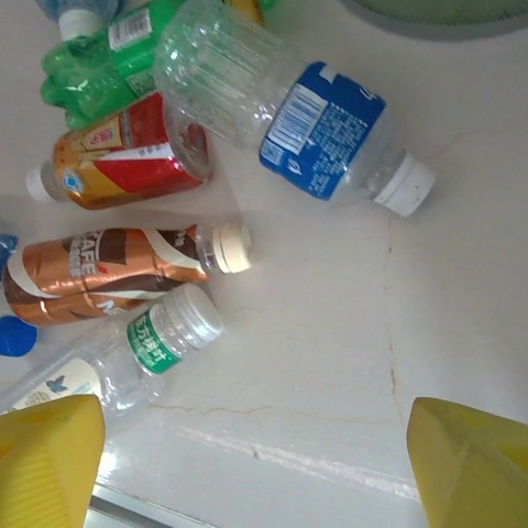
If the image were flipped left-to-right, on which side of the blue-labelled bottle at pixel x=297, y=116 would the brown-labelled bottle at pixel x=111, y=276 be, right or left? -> right
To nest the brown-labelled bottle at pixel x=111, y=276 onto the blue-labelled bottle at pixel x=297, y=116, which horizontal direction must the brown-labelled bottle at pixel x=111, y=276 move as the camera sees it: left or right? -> right
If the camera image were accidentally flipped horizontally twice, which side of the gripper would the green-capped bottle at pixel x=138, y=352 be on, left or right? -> left
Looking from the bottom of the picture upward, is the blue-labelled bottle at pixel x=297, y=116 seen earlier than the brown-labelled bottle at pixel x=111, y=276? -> no
